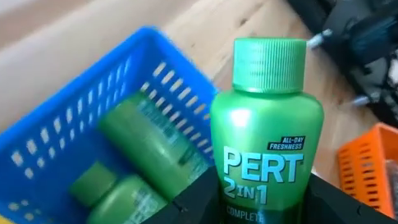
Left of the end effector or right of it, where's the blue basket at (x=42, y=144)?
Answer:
Left.
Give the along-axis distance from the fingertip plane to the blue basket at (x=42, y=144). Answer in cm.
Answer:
1.1 centimetres.
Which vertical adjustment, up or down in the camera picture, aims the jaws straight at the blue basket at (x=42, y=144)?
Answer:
Up.
